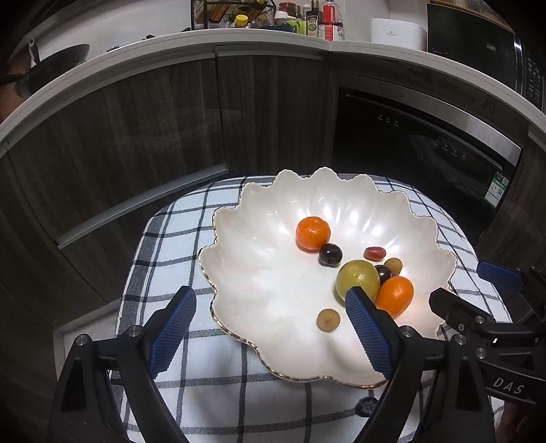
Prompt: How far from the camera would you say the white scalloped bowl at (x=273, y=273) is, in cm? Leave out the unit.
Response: 24.4

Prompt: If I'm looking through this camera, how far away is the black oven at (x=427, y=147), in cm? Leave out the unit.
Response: 40.2

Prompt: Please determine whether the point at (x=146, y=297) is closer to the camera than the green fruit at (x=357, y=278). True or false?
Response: False

